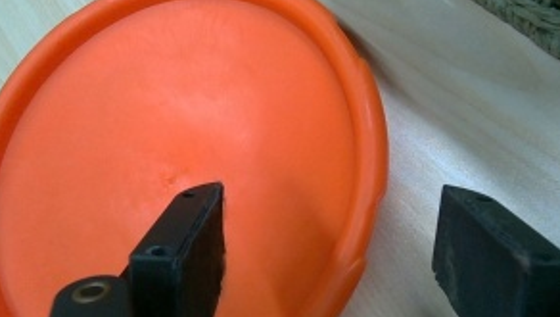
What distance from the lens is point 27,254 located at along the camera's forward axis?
0.473 feet

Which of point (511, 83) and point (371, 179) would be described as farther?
point (511, 83)

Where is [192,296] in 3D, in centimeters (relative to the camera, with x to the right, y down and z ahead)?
(-1.5, 2.4, 7.2)

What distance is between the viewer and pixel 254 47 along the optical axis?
14.4 cm

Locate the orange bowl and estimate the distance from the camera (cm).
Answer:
[171, 145], 14.9 cm

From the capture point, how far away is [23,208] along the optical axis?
151 millimetres

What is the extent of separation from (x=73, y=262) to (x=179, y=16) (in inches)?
3.73

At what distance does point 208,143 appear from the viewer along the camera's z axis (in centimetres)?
14.5

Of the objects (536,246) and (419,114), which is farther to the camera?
(419,114)

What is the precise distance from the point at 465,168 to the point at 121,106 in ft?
0.396

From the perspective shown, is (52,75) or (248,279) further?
(52,75)

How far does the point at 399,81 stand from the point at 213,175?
0.229 feet

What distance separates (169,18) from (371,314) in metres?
0.124

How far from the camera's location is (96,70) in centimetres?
16.2

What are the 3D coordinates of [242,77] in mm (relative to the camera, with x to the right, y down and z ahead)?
(-13, -27, 144)

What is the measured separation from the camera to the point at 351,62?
12.0cm

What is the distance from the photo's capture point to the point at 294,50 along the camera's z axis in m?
0.137

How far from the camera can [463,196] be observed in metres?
0.085
